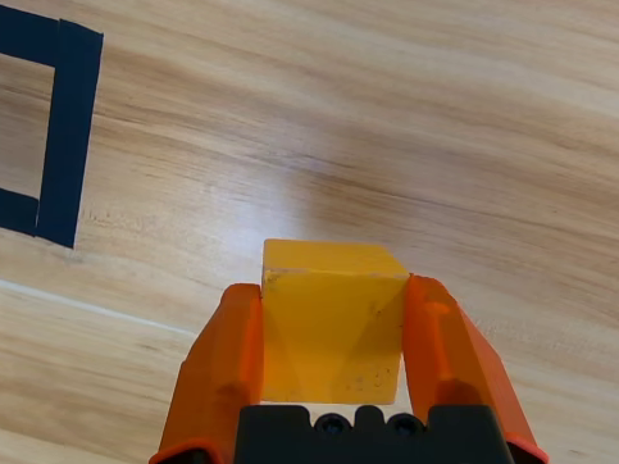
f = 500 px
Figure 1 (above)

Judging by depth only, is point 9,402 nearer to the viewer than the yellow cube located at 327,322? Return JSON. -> {"estimate": false}
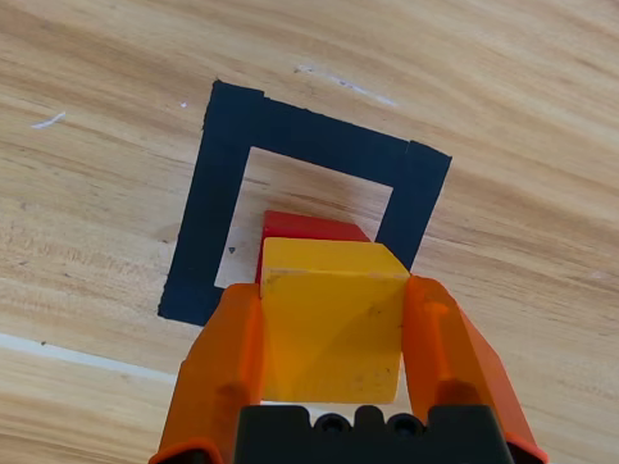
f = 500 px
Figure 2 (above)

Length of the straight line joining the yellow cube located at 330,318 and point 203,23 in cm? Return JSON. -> {"estimate_cm": 12.8}
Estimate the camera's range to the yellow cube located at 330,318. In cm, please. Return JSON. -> {"estimate_cm": 13.8}
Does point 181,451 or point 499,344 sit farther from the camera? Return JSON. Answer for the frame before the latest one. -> {"estimate": "point 499,344"}
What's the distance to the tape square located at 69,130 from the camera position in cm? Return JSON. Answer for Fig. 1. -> {"estimate_cm": 23.8}
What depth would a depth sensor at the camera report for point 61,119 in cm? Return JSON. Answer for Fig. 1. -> {"estimate_cm": 23.7}
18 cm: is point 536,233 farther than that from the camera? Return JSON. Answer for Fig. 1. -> {"estimate": true}
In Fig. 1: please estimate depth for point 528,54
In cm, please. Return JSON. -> {"estimate_cm": 21.9}
